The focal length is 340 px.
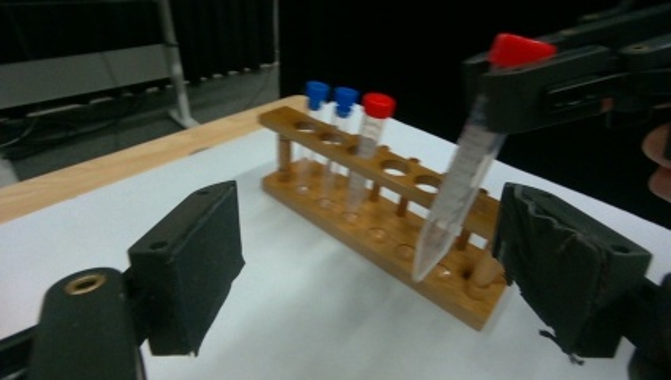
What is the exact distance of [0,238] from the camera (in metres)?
0.282

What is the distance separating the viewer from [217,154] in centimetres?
41.2

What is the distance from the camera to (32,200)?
0.350 meters

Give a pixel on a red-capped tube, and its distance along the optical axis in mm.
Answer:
(377, 108), 237 mm

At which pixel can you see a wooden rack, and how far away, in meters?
(372, 208), 0.328 meters

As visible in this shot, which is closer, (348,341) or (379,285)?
(348,341)

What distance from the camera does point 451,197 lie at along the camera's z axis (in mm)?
156

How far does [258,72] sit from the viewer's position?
8.135 feet

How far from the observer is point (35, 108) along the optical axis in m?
1.662

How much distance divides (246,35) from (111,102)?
925 millimetres

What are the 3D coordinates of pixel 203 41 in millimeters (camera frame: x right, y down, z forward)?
(-805, -905, 2079)

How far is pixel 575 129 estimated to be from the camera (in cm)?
76.6

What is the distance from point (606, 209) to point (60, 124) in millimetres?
2089

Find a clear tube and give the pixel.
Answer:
(458, 193)

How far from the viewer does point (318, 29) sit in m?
1.259

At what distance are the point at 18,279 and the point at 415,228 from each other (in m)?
0.313

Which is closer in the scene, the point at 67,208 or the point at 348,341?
the point at 348,341

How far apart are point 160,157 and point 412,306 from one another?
1.151 feet

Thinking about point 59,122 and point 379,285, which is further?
point 59,122

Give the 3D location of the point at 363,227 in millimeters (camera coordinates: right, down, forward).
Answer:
(24, 32, 306)

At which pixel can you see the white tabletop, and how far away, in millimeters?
(309,315), 248 millimeters
